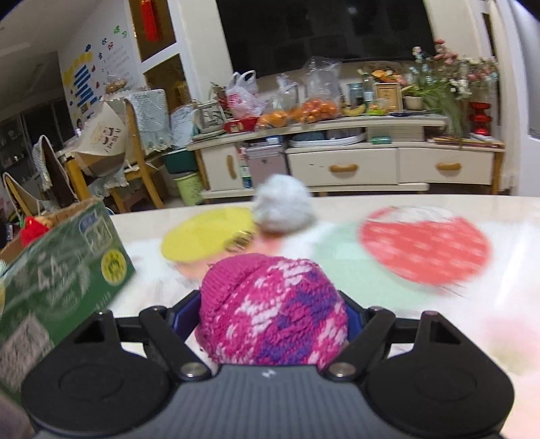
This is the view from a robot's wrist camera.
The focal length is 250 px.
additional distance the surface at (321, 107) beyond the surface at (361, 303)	31 inches.
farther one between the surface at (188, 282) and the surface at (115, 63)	The surface at (115, 63).
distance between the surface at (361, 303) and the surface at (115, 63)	86 inches.
